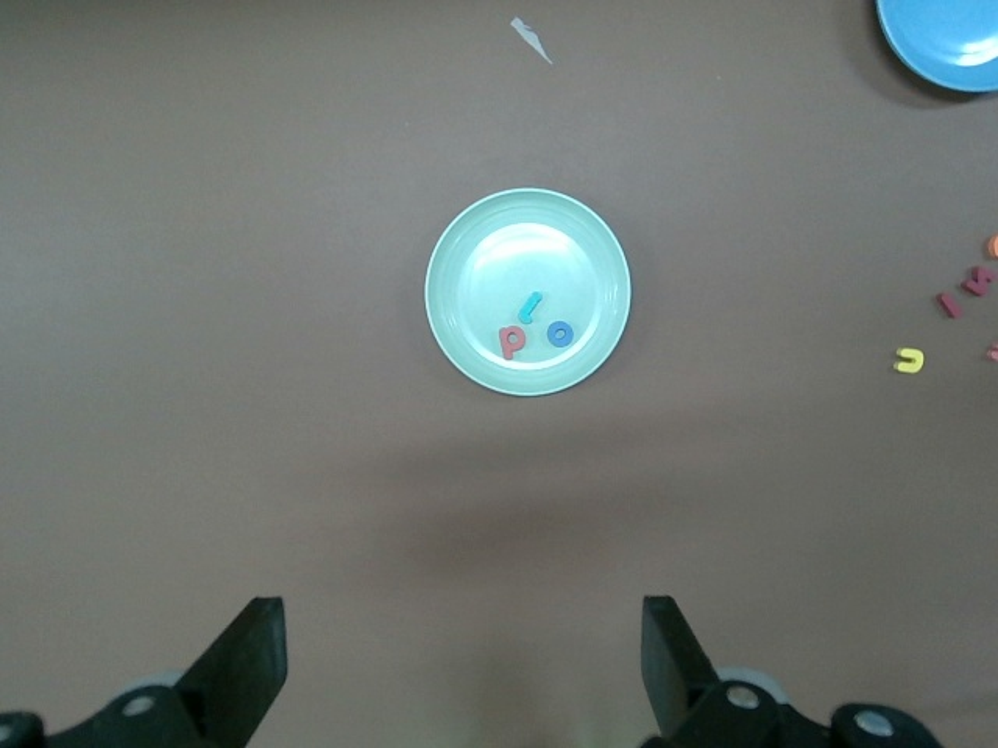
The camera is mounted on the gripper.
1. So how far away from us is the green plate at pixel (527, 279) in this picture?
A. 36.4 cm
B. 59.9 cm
B
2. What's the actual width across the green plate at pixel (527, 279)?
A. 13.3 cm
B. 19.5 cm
B
